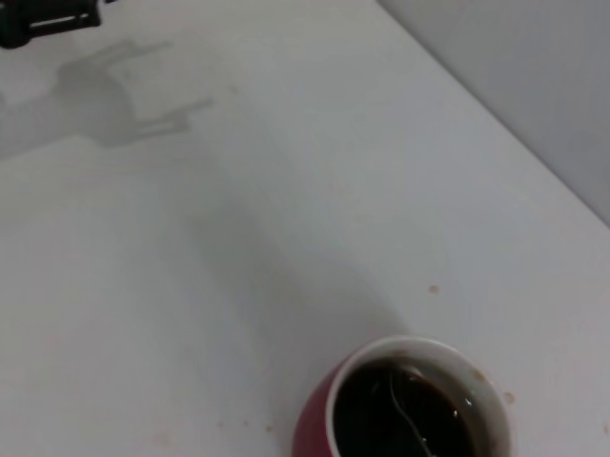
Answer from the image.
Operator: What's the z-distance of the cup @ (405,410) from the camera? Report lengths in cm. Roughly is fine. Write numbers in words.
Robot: twenty-nine centimetres
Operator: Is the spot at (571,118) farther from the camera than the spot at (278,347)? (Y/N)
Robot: Y
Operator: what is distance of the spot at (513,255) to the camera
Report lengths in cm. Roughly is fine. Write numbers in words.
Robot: forty centimetres
